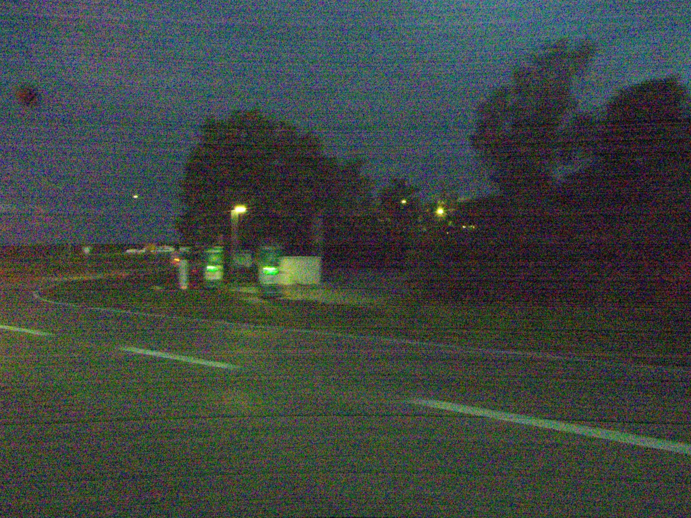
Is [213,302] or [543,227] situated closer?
[543,227]

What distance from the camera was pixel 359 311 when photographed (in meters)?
13.3

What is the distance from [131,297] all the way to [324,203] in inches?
662

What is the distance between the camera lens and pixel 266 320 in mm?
11298

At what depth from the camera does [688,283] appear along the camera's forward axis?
960 cm

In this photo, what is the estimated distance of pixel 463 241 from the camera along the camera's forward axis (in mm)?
13421

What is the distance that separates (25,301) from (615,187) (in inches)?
1209

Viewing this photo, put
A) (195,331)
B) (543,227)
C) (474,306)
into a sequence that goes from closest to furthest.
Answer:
(195,331) < (474,306) < (543,227)

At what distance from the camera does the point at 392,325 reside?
10.9m

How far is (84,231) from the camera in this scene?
105ft

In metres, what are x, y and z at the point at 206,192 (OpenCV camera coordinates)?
(-11.23, -5.19, 34.54)

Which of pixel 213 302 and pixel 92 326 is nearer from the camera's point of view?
pixel 92 326

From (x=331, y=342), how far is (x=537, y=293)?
22.0 ft

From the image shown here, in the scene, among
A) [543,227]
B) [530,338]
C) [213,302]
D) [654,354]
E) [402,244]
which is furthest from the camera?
[402,244]

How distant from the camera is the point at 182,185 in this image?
35.0m

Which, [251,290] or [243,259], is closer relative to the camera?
[251,290]

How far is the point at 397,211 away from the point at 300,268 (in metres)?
23.4

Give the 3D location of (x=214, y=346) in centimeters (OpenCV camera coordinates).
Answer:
(-249, 161, 809)

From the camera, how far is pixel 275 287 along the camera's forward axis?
1681 cm

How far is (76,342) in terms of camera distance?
8.31 m

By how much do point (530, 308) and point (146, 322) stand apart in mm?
10169

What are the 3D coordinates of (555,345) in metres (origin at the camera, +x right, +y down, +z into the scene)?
(4.09, 1.62, 8.21)

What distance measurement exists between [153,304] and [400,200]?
120 feet
